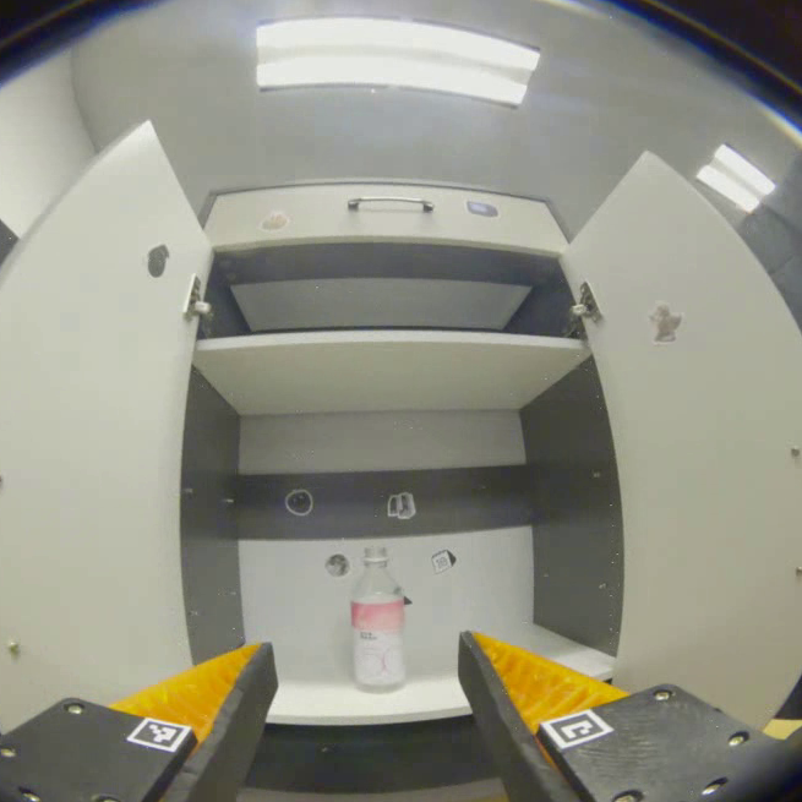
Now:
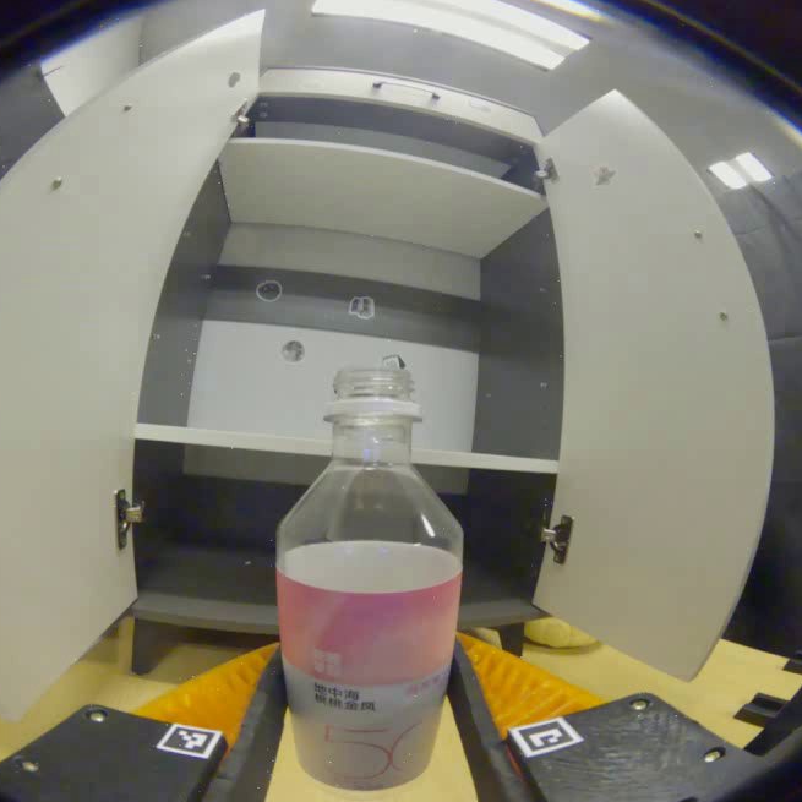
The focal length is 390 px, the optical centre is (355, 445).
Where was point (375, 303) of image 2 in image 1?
[414, 498]
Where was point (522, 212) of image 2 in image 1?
[561, 363]
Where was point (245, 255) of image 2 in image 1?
[264, 460]
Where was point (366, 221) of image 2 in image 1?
[385, 400]
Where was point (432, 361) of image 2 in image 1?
[483, 548]
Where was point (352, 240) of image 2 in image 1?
[374, 422]
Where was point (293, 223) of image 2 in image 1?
[305, 412]
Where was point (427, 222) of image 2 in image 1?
[454, 391]
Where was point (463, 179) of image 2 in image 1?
[488, 348]
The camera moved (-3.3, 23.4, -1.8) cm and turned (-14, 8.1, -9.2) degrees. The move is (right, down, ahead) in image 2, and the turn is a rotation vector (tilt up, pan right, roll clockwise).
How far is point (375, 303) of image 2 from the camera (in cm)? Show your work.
Same point in image 1: (414, 498)
Lens distortion: too large to triangulate
Depth ~ 65.6 cm
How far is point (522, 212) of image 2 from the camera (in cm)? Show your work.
Same point in image 1: (561, 363)
Lens distortion: too large to triangulate
Depth ~ 49.5 cm
